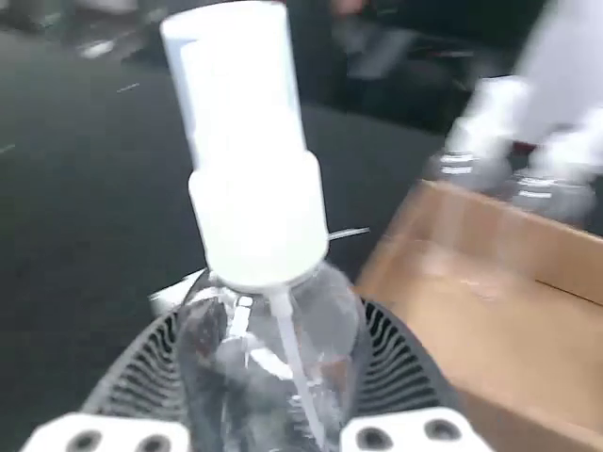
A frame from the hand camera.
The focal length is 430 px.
Estimate the camera's range to the point at (31, 224). Answer in centimeters.
31.0 centimeters
How much further away from here is the point at (181, 193) than the point at (116, 341)? Answer in centimeters.
8.9 centimeters
The point at (591, 340) to the point at (181, 193), how far? Answer in centimeters.
30.3 centimeters
